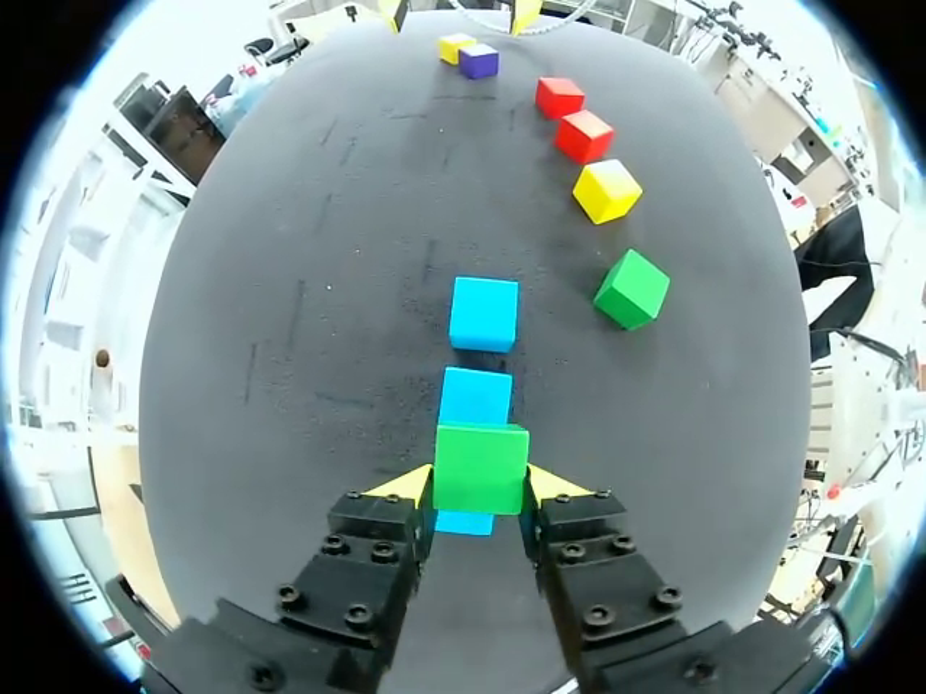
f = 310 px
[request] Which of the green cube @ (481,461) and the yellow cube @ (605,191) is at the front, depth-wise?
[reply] The closer one is the green cube.
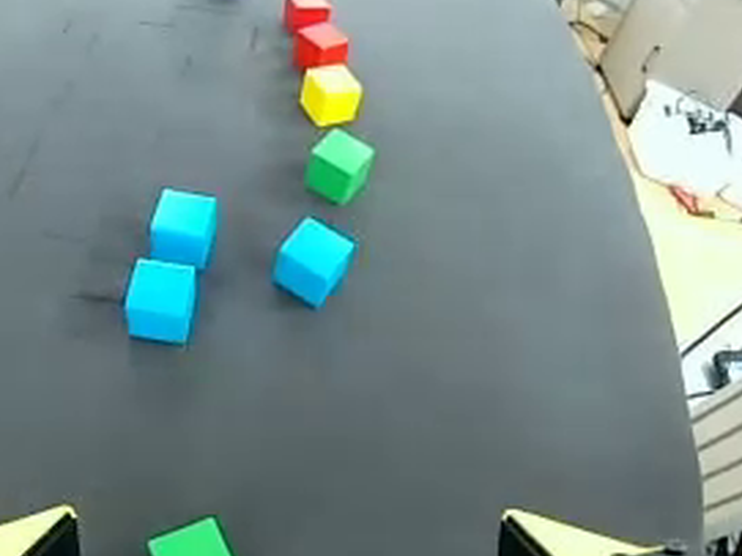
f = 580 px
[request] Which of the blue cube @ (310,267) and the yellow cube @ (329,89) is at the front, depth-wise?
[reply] The closer one is the blue cube.
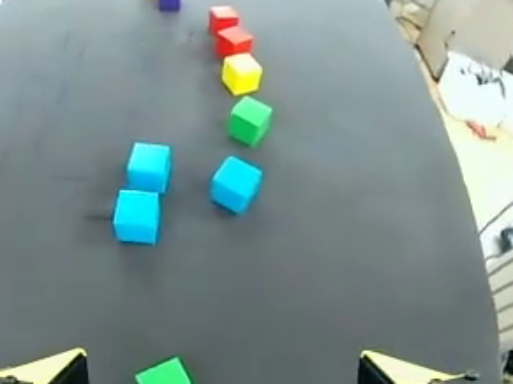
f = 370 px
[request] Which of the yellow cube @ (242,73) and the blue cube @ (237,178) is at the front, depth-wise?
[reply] The closer one is the blue cube.
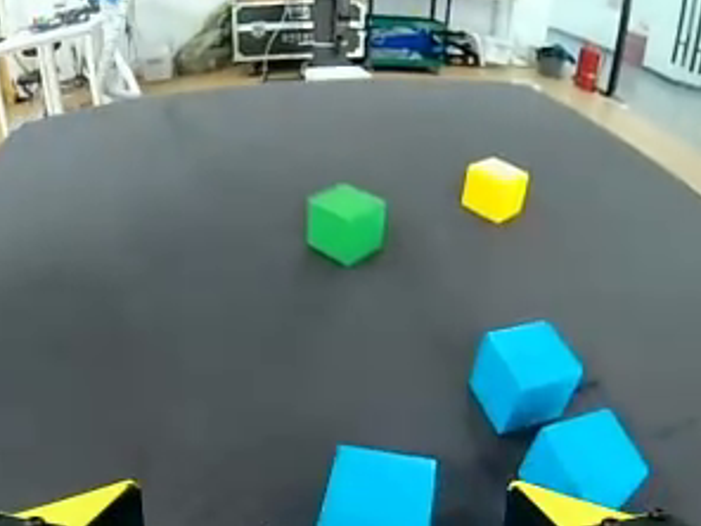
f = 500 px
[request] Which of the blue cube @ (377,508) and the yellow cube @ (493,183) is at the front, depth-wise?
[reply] The closer one is the blue cube.
